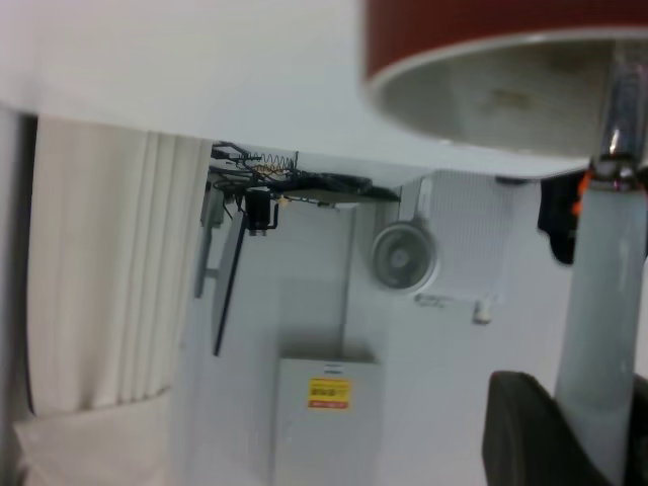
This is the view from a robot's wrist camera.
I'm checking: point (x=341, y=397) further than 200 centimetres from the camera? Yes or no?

Yes

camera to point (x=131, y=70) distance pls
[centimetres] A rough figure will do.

44 centimetres

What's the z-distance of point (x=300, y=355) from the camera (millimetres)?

3068 millimetres

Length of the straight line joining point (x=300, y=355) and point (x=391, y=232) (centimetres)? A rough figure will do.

90 centimetres

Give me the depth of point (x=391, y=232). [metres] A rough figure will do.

2.53 metres

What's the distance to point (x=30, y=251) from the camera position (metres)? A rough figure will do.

0.66 metres

